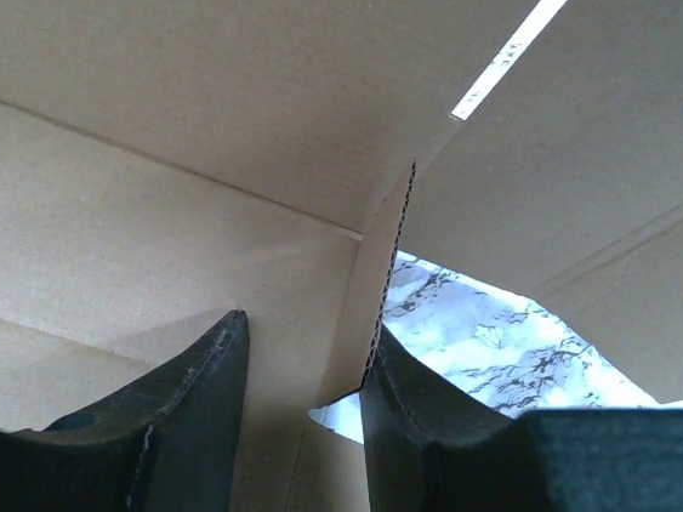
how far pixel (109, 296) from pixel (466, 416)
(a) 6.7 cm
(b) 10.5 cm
(b)
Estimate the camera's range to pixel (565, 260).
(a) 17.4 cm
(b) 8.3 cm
(a)
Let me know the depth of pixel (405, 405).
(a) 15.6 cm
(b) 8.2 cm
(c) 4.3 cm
(b)
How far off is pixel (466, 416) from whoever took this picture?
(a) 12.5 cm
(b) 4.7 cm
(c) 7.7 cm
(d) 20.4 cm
(c)
